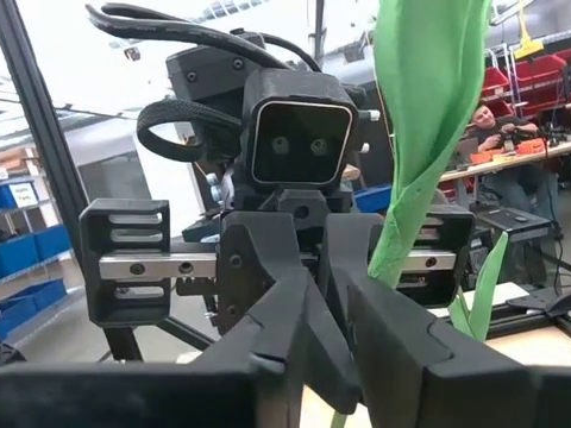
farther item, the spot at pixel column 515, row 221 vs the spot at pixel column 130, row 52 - the spot at pixel column 130, row 52
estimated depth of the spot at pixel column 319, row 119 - 16 centimeters
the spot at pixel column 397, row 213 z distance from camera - 9 centimeters
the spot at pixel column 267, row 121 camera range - 16 centimeters
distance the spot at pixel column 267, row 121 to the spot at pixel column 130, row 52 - 457 centimeters
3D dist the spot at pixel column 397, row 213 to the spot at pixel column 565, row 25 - 499 centimeters
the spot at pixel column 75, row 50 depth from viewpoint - 398 centimeters
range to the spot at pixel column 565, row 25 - 377 centimeters
